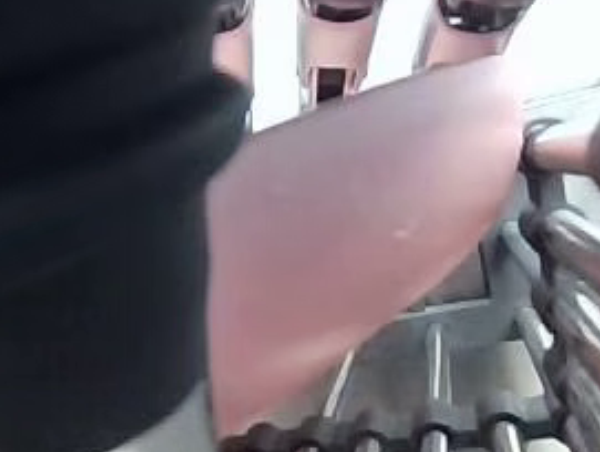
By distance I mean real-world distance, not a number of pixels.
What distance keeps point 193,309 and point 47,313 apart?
0.048ft

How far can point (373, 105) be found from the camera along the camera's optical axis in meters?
0.096

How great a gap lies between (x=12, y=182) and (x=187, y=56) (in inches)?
0.69

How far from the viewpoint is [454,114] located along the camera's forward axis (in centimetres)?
9.8

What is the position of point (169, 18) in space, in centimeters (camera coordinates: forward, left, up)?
(5.2, 1.0, 1.6)

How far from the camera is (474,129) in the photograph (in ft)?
0.326

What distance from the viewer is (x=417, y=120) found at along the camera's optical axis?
0.096m

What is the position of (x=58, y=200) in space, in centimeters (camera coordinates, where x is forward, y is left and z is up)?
(4.7, 1.7, 0.2)

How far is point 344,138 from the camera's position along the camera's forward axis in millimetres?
93

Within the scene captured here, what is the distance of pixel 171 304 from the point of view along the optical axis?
0.194ft

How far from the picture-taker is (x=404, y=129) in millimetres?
96

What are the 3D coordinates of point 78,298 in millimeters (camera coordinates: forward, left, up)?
(53, 18, -6)

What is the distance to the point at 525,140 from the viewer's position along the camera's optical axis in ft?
0.370

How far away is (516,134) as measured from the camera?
0.103 metres

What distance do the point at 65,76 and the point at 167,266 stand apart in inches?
0.72
